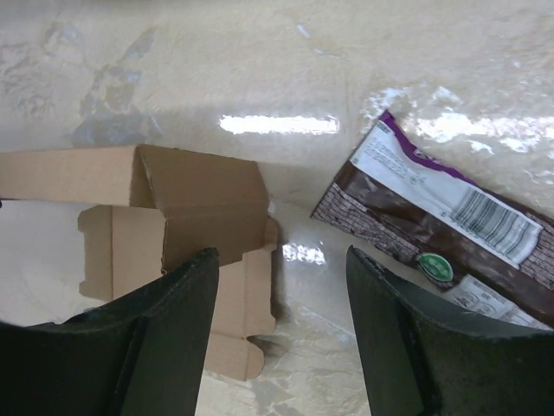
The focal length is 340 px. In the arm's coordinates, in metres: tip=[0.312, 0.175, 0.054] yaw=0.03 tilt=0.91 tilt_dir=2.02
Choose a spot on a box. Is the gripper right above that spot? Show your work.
Box: pixel (170, 203)
Going straight down, the gripper lands at: (316, 241)
Offset right in the picture ≈ -0.028 m
Offset up in the picture ≈ 0.023 m
Picture right, in the arm's axes = (cos(yaw), sin(yaw)) = (cos(0.03), sin(0.03)) = (1.000, 0.030)
Picture up, in the arm's axes = (-sin(yaw), cos(yaw)) = (-0.030, 1.000)
Move = offset right × picture right + offset up × picture up = -0.028 × (1.000, 0.030) + 0.023 × (-0.030, 1.000) = (-0.029, 0.022) m
New position = tip + move = (0.312, 0.175) + (-0.029, 0.022) = (0.283, 0.197) m
Length of the move = √((-0.029)² + 0.022²) = 0.036 m
Lined up (within 0.02 m)? 0.036 ≥ 0.02, so no
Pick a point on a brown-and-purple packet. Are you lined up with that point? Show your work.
Brown-and-purple packet: pixel (478, 243)
Going straight down, the gripper lands at: (316, 241)
Offset right in the picture ≈ 0.077 m
Offset up in the picture ≈ 0.008 m
Picture right, in the arm's axes = (cos(yaw), sin(yaw)) = (cos(0.03), sin(0.03)) = (1.000, 0.030)
Picture up, in the arm's axes = (-sin(yaw), cos(yaw)) = (-0.030, 1.000)
Move = offset right × picture right + offset up × picture up = 0.077 × (1.000, 0.030) + 0.008 × (-0.030, 1.000) = (0.077, 0.010) m
New position = tip + move = (0.312, 0.175) + (0.077, 0.010) = (0.389, 0.185) m
Length of the move = √(0.077² + 0.010²) = 0.078 m
Lined up (within 0.02 m)? 0.078 ≥ 0.02, so no
